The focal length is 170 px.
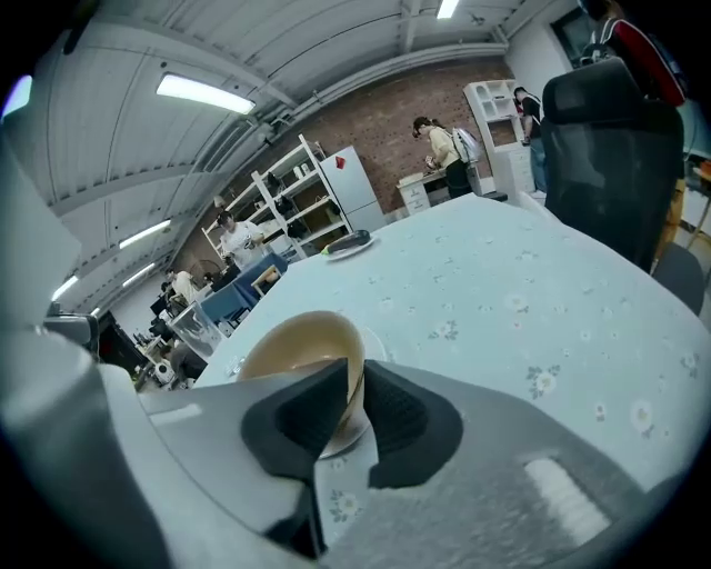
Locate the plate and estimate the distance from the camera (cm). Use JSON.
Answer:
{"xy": [353, 251], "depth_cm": 43.2}

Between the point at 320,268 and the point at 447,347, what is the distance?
1.287 ft

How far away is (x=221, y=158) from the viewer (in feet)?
6.591

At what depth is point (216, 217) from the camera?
3.335 m

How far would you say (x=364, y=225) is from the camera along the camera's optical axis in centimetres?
246.2

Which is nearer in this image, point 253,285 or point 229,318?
point 253,285

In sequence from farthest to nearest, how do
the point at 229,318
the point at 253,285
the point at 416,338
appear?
the point at 229,318, the point at 253,285, the point at 416,338

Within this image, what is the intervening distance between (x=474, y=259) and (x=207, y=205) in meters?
5.217

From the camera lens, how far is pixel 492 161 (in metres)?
1.951

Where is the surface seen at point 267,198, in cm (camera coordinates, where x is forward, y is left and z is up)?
(237.1, 142.2, 128.6)

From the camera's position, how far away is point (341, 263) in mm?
423

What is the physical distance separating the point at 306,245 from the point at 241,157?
7.011ft

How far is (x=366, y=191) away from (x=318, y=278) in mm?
2175

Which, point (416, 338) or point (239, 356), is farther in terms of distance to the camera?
point (239, 356)

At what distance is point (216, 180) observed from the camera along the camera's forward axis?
2746mm

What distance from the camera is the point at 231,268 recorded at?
1.459 meters

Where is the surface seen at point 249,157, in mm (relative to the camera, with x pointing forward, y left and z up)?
(2506, 2055, 2344)

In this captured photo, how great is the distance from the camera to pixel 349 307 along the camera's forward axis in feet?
0.820
